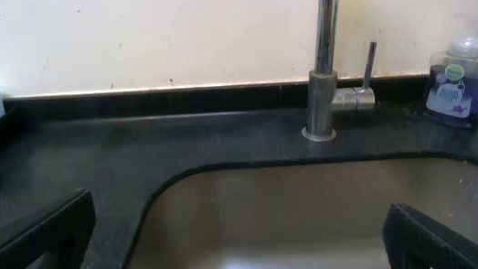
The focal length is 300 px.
the tap at (324, 40) L/R - right
the sink basin at (314, 205) side relative to gripper (left/right) - right
gripper advance to level with the tap at (324, 40) - 0.30 meters
